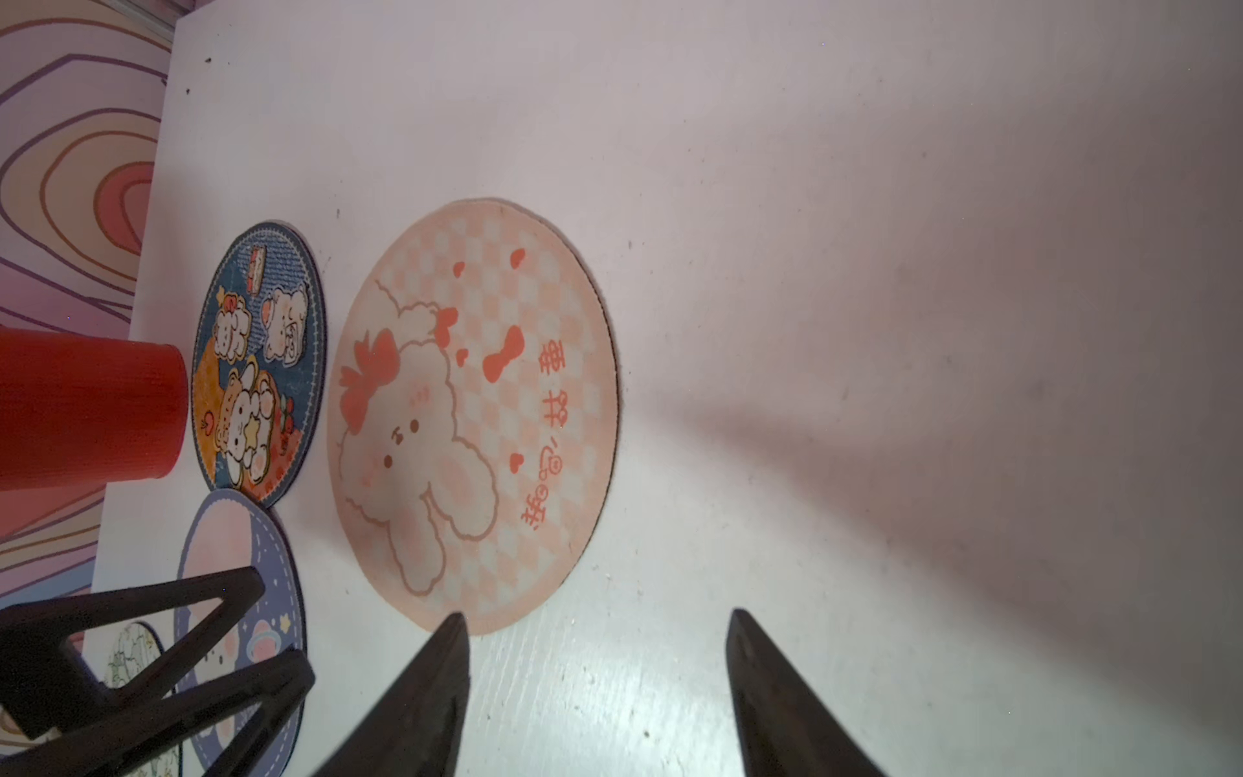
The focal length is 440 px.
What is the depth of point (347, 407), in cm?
23.9
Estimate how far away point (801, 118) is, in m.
0.135
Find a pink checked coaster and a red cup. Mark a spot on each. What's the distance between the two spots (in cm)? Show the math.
Pink checked coaster: at (472, 384), depth ≈ 19.4 cm
Red cup: at (92, 395), depth ≈ 31.0 cm
Gap in the image plane ≈ 30.6 cm
Depth gap = 31.0 - 19.4 = 11.6 cm
Total distance = sqrt(gap in the image plane^2 + depth gap^2) = sqrt(30.6^2 + 11.6^2) = 32.7 cm
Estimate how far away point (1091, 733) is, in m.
0.095
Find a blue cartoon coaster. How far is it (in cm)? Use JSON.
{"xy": [256, 386], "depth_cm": 29.1}
